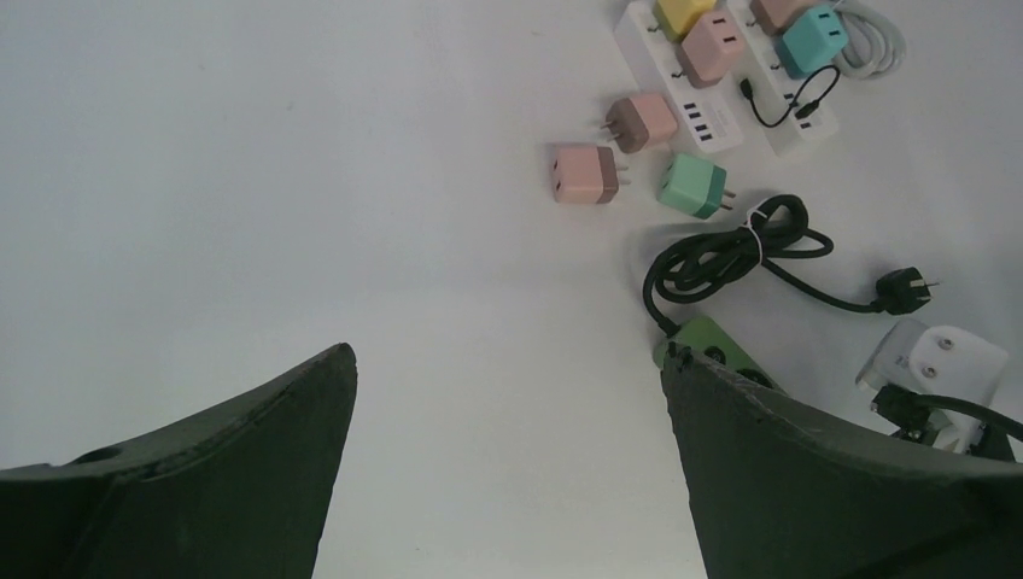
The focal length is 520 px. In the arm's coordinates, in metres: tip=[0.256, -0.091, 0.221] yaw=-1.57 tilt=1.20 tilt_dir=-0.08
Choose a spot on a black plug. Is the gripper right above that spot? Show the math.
Black plug: pixel (904, 290)
Spot straight below the gripper: (448, 413)
Error right in the image ≈ 0.377 m
Error up in the image ≈ 0.103 m
Image right, in the arm's axes = (cos(yaw), sin(yaw)) = (cos(-1.57), sin(-1.57)) = (0.001, -1.000)
Image up, in the arm's axes = (-sin(yaw), cos(yaw)) = (1.000, 0.001)
Move = error right · image right + error up · image up = 0.377 · (0.001, -1.000) + 0.103 · (1.000, 0.001) = (0.103, -0.377) m
Goal = tip + move = (0.256, -0.091) + (0.103, -0.377) = (0.359, -0.468) m
Distance to move = √(0.103² + (-0.377)²) = 0.391 m
Lined up (within 0.02 m)? 0.391 ≥ 0.02, so no
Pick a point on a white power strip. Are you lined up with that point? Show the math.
White power strip: pixel (708, 135)
Spot straight below the gripper: (448, 413)
Error right in the image ≈ 0.205 m
Error up in the image ≈ 0.225 m
Image right, in the arm's axes = (cos(yaw), sin(yaw)) = (cos(-1.57), sin(-1.57)) = (0.001, -1.000)
Image up, in the arm's axes = (-sin(yaw), cos(yaw)) = (1.000, 0.001)
Move = error right · image right + error up · image up = 0.205 · (0.001, -1.000) + 0.225 · (1.000, 0.001) = (0.225, -0.205) m
Goal = tip + move = (0.256, -0.091) + (0.225, -0.205) = (0.481, -0.296) m
Distance to move = √(0.225² + (-0.205)²) = 0.304 m
Lined up (within 0.02 m)? 0.304 ≥ 0.02, so no
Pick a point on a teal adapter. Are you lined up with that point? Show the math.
Teal adapter: pixel (814, 39)
Spot straight below the gripper: (448, 413)
Error right in the image ≈ 0.293 m
Error up in the image ≈ 0.306 m
Image right, in the arm's axes = (cos(yaw), sin(yaw)) = (cos(-1.57), sin(-1.57)) = (0.001, -1.000)
Image up, in the arm's axes = (-sin(yaw), cos(yaw)) = (1.000, 0.001)
Move = error right · image right + error up · image up = 0.293 · (0.001, -1.000) + 0.306 · (1.000, 0.001) = (0.306, -0.293) m
Goal = tip + move = (0.256, -0.091) + (0.306, -0.293) = (0.562, -0.384) m
Distance to move = √(0.306² + (-0.293)²) = 0.424 m
Lined up (within 0.02 m)? 0.424 ≥ 0.02, so no
